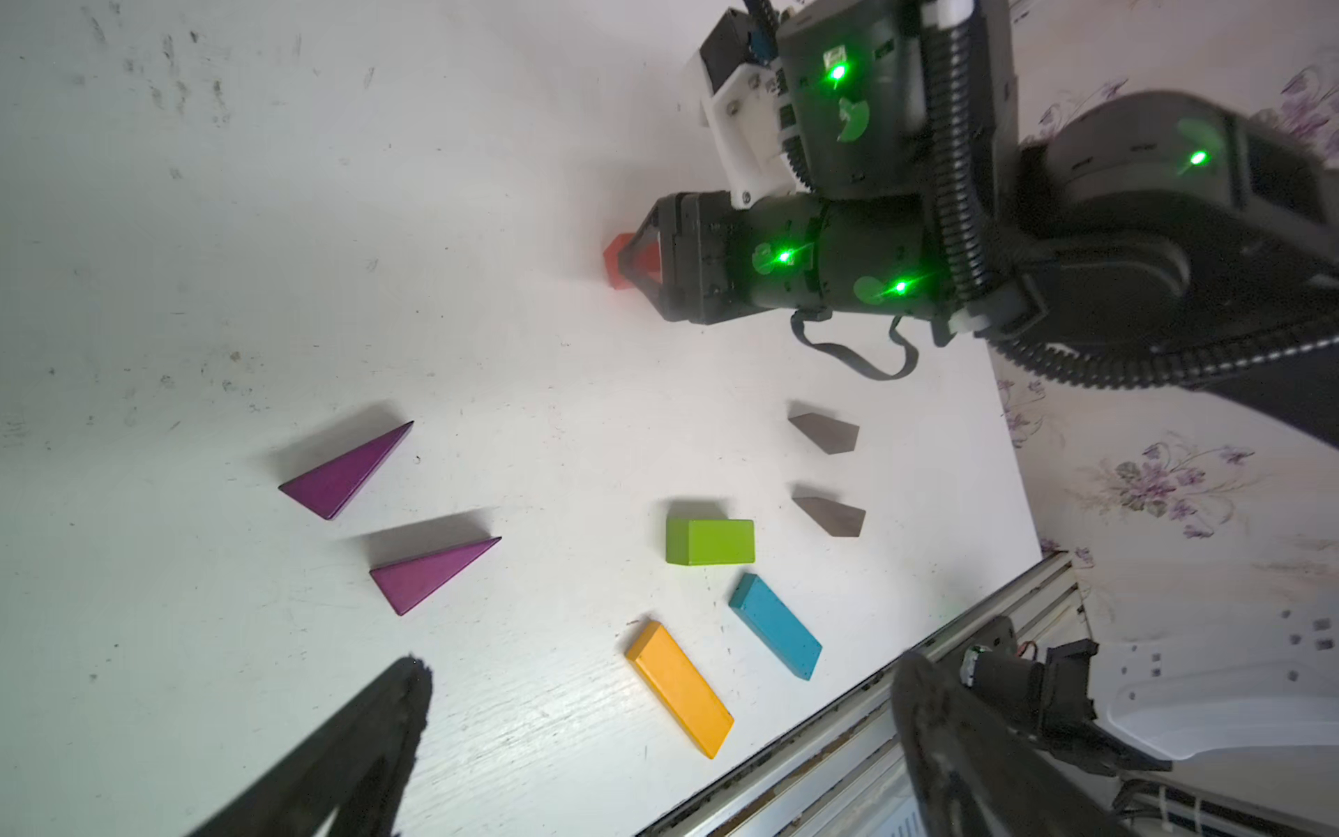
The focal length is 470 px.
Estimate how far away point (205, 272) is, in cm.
23.8
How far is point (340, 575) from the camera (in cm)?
24.5
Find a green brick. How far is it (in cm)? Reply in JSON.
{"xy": [699, 542], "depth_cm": 33.1}
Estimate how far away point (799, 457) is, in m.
0.436
